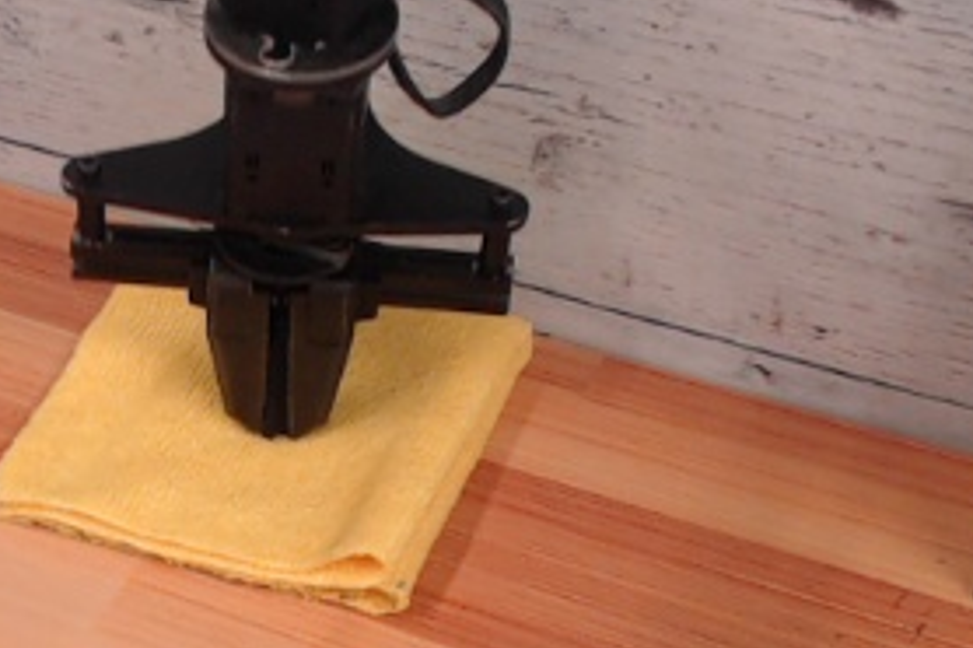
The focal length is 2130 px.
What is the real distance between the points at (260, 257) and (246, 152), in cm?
3.7
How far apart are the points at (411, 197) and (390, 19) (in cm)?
4.6
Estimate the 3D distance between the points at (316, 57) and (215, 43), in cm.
2.1
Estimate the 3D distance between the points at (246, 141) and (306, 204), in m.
0.021
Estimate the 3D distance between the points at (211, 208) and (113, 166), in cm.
2.6
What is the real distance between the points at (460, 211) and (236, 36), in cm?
6.7
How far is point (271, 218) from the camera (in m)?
0.466
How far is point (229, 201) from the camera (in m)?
0.465
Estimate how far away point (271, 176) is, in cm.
45.7
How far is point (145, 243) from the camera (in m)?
0.488
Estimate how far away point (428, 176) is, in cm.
47.4
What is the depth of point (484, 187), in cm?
47.2
